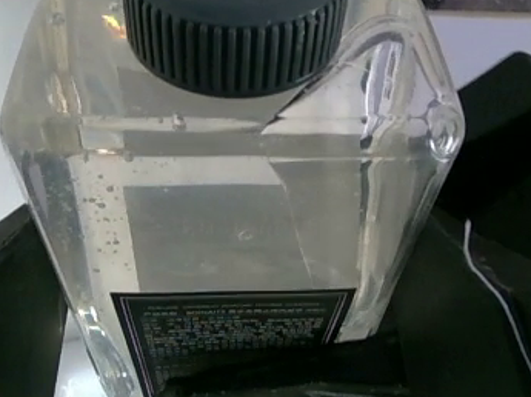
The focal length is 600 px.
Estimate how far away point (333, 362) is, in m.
0.135
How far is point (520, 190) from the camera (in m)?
0.167
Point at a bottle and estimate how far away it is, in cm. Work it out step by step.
Position in the image: (231, 116)
Edge pixels: (44, 239), (449, 74)
Apparent size = √((449 - 44)² + (239 - 74)²) = 437 px
Actual size ≈ 7.2 cm
Depth = focal length × actual size / apparent size = 600 × 7.2 / 437 = 9.9 cm
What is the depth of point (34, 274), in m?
0.107
